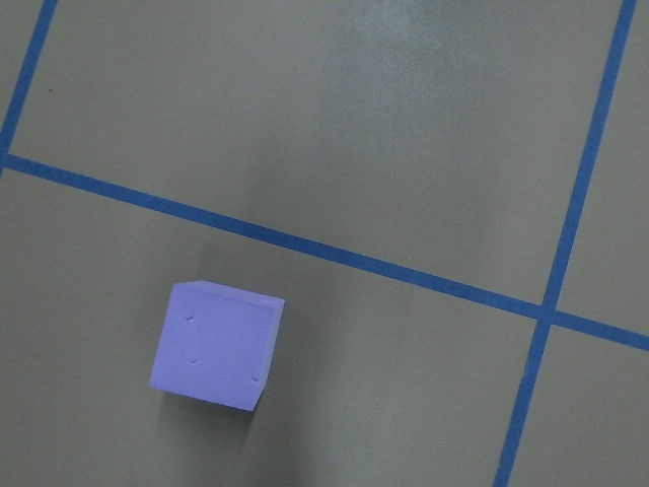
Q: Does the surface at <539, 413> fall at a range of less than 40 cm from the camera?
A: Yes
Q: how far away is the surface at <564, 427> from the camera in this shot
Report lengths in centimetres.
A: 32.3 cm, roughly.
Q: Say whether the surface at <235, 175> is located less than 69 cm from the camera that shot this.
A: Yes
Q: Distance of the surface at <568, 136> relative to the surface at <32, 235> (centimetres)?
A: Approximately 38.4 cm.
Q: what depth is the surface at <475, 390> at
Report lengths in centimetres.
A: That's 32.4 cm.
Q: The surface at <87, 258> is how far from the camera (centimetres)?
A: 32.7 cm.
Q: What distance is the surface at <32, 235> from the camera at (centimetres)?
A: Somewhere near 32.8 cm.
Q: How far away from the viewer does the surface at <568, 136> sit (centimetres)?
A: About 33.1 cm from the camera.
